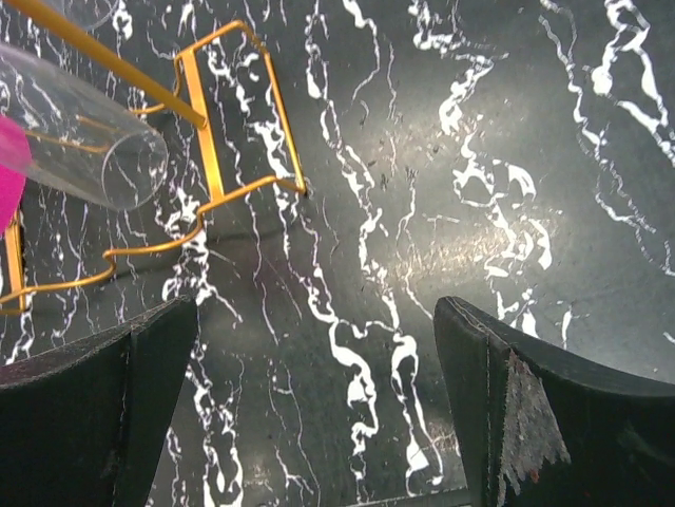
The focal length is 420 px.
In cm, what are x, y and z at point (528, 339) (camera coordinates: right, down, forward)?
(4.7, 2.0, 10.1)

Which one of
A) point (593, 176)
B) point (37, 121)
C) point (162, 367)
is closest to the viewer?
point (162, 367)

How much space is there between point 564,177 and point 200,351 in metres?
0.320

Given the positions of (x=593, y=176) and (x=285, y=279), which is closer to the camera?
(x=593, y=176)

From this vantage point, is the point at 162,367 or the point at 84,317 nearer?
the point at 162,367

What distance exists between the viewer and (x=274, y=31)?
0.391 metres

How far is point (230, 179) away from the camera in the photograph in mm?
380

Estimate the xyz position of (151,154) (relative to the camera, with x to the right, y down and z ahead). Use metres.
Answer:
(-0.105, -0.058, 0.232)

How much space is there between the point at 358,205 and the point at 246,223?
103 millimetres

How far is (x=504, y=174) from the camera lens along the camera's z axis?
0.996 ft

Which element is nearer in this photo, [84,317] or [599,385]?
[599,385]

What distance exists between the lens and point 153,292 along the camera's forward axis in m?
0.389

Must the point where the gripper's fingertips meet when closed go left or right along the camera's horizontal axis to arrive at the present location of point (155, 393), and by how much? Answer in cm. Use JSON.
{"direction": "left", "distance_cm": 4.2}

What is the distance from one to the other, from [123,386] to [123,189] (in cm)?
16.5

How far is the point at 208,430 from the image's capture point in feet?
1.142

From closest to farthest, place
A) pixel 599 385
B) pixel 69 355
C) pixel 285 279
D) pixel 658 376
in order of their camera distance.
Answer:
pixel 599 385
pixel 69 355
pixel 658 376
pixel 285 279

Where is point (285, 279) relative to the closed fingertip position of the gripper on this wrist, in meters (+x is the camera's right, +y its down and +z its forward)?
(-0.036, 0.001, 0.198)

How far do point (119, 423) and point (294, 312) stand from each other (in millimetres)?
247

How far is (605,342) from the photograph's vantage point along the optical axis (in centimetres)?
26.7

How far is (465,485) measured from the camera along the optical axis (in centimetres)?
28.0

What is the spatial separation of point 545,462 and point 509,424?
0.015 metres

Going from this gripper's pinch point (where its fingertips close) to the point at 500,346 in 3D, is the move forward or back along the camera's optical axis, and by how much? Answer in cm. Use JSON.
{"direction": "back", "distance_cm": 5.4}

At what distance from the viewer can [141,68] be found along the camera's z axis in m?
0.440

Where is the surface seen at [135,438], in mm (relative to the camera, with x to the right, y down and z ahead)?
(-50, 45, 101)

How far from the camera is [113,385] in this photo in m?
0.091

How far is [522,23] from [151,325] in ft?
1.129

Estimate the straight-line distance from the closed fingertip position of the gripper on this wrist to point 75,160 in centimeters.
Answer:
14.8
